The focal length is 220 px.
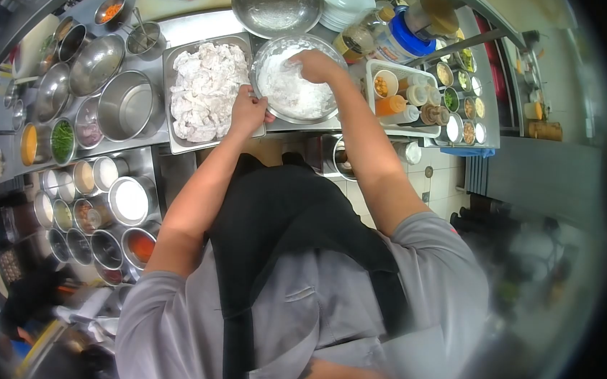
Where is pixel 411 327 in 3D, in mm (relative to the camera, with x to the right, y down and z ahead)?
(109, 134, 166)

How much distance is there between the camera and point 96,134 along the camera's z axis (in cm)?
45.3

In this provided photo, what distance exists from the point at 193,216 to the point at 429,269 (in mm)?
381

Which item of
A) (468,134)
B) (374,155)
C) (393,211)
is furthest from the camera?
(468,134)

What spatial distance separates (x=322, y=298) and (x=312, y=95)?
55.2 centimetres

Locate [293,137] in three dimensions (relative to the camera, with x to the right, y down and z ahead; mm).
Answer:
(-65, -341, 1435)

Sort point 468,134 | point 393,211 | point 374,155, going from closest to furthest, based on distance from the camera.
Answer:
point 393,211 < point 374,155 < point 468,134

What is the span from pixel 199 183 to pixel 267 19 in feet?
1.79

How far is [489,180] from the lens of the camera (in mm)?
1457

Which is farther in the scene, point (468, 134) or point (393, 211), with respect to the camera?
point (468, 134)

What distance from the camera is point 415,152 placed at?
1.50 m

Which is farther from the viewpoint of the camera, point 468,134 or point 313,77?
point 468,134

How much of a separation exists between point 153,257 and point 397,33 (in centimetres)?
75.5

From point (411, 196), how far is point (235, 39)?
62.5cm

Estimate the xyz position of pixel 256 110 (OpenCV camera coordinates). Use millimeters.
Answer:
(-101, -171, 452)

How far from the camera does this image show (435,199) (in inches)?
75.45

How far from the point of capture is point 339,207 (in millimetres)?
309

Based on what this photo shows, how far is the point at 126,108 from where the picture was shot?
466 mm

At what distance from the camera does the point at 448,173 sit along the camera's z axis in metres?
1.91

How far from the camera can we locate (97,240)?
0.55 metres

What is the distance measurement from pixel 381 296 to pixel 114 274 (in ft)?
3.97

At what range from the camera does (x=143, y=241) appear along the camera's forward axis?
590 millimetres
